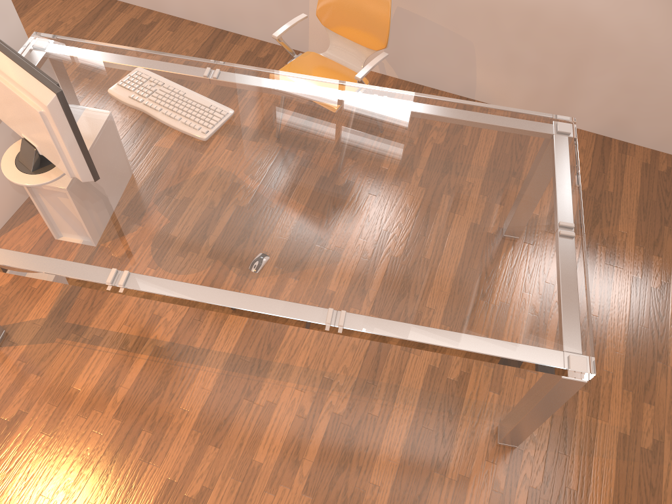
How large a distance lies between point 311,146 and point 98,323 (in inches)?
48.2

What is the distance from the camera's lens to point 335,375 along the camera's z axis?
7.97ft

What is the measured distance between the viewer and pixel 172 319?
2538 mm

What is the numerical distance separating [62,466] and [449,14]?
2775 mm

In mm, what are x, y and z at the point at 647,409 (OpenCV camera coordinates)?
(1292, 655, 2415)

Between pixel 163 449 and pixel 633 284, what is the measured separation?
7.30 feet

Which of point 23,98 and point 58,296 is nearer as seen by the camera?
point 23,98

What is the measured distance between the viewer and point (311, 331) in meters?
2.54

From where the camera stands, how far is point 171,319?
2.54m

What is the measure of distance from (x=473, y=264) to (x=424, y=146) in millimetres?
534

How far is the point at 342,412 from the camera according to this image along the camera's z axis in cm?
234

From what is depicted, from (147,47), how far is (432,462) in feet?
9.45

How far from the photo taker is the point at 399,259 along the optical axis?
6.14ft

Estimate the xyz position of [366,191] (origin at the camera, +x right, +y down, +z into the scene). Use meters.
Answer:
(0.11, -0.21, 2.02)

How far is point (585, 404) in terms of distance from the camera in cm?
241

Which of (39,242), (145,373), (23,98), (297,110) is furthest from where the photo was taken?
(145,373)

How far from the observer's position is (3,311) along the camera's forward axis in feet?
8.26

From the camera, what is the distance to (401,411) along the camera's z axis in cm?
236

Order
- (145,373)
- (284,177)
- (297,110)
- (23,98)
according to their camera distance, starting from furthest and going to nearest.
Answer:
(145,373)
(297,110)
(284,177)
(23,98)

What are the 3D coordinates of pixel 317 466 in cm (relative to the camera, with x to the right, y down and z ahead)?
(-7, 82, 222)

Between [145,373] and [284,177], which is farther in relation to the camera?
[145,373]

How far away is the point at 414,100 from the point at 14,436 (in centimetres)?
202

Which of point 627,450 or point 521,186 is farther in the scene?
point 627,450
